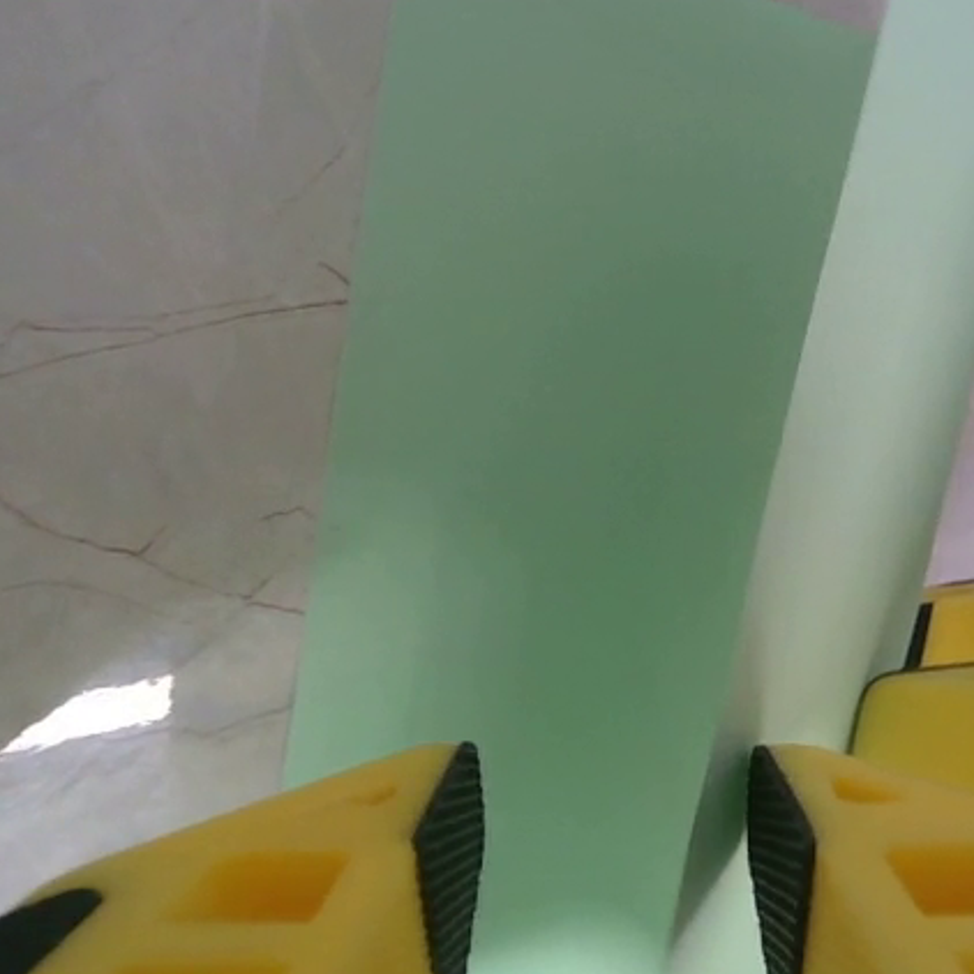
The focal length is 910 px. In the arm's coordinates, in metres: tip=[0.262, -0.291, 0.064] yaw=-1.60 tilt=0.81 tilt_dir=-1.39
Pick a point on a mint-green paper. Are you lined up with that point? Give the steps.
Mint-green paper: pixel (615, 132)
Where the gripper would land if lowered straight down: (381, 647)
Gap right in the image ≈ 0.042 m
Gap up in the image ≈ 0.066 m
Image right, in the arm's axes = (cos(yaw), sin(yaw)) = (cos(-1.60), sin(-1.60)) = (-0.029, -1.000)
Image up, in the arm's axes = (-sin(yaw), cos(yaw)) = (1.000, -0.029)
Move = gap right × image right + gap up × image up = 0.042 × (-0.029, -1.000) + 0.066 × (1.000, -0.029) = (0.065, -0.044) m
Target = tip + move = (0.262, -0.291) + (0.065, -0.044) = (0.327, -0.335) m
Distance to move = √(0.065² + (-0.044)²) = 0.078 m
Lined up (within 0.02 m)? 0.078 ≥ 0.02, so no
